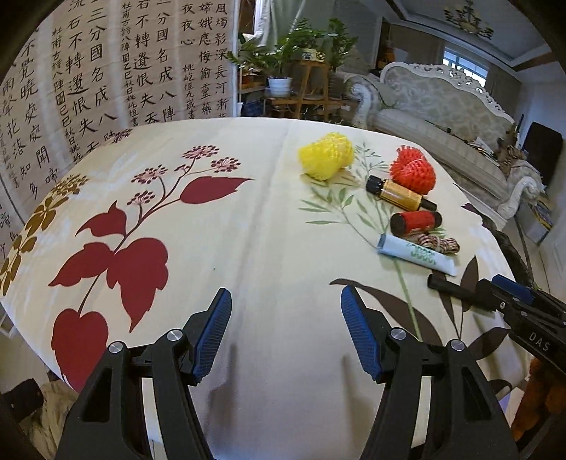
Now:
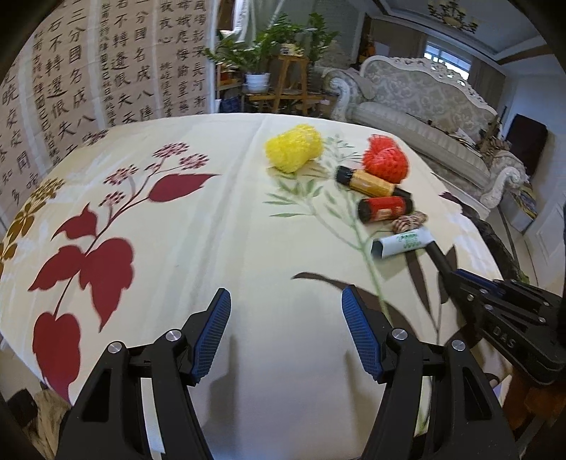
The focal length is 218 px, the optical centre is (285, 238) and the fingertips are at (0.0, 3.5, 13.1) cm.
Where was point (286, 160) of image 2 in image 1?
[319, 168]
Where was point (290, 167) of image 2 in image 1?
[323, 175]
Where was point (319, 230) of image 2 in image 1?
[352, 238]
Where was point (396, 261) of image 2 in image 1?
[424, 270]
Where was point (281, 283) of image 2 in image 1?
[318, 288]
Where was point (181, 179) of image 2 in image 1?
[214, 181]
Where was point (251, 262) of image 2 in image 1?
[288, 268]
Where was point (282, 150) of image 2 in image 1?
[317, 159]
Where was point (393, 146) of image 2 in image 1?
[421, 158]
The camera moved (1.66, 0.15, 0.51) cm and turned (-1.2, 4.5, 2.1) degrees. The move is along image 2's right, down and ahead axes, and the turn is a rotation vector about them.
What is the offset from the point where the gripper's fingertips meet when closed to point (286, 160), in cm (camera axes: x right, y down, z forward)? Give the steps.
In image 1: (319, 168)
Lens distortion: too large to triangulate
Depth by eye ~ 23.7 cm
Right of the camera ~ 0.0 cm
Down from the camera ~ -8.8 cm
Offset = (right, down, depth) - fingertips = (0.0, -8.8, 23.7) - (0.0, 3.5, 13.1) = (0.0, -12.3, 10.6) cm
Between the fingers? no
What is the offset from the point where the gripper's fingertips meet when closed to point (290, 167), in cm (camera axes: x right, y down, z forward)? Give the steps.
In image 1: (323, 175)
Lens distortion: too large to triangulate
Depth by eye ~ 24.3 cm
Right of the camera ~ 0.6 cm
Down from the camera ~ -8.2 cm
Offset = (right, down, depth) - fingertips = (0.6, -8.2, 24.3) - (0.0, 3.5, 13.1) = (0.6, -11.7, 11.2) cm
Between the fingers? no
